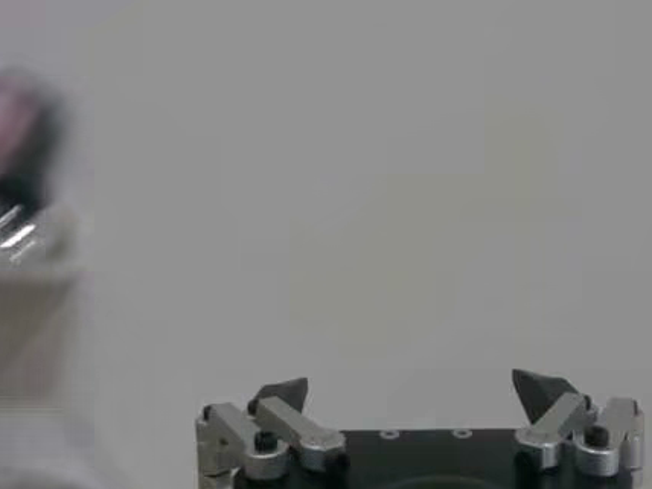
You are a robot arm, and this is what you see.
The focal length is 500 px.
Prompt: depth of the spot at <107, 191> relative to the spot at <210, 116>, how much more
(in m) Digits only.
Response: 0.14

